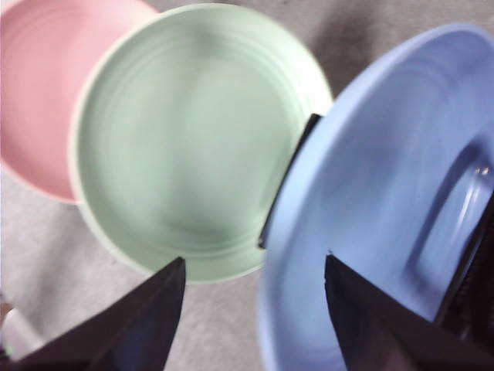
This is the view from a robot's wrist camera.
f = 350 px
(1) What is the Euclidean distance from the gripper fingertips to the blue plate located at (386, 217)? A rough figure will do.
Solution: around 11 centimeters
